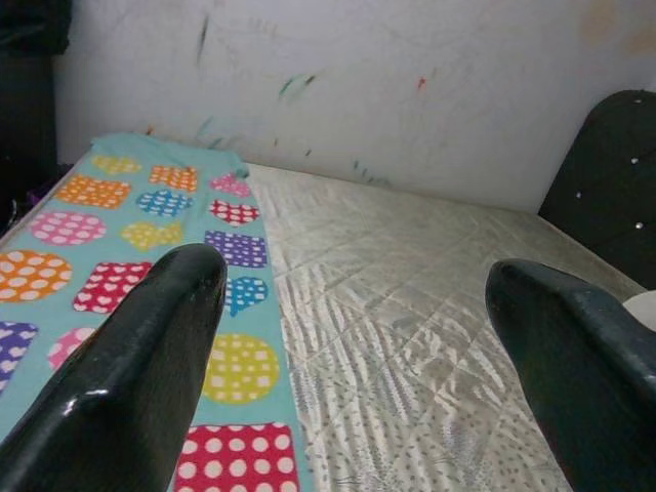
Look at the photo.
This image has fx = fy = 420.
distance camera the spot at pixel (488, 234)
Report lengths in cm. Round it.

Depth: 138 centimeters.

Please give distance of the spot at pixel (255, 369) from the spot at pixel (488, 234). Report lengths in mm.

Roughly 1030 millimeters in a straight line.

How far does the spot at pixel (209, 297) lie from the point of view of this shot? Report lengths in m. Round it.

Around 0.09 meters.

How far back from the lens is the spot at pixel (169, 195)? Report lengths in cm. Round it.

Looks like 99 centimeters.

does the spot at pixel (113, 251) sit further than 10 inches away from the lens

yes

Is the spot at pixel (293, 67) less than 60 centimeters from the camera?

no

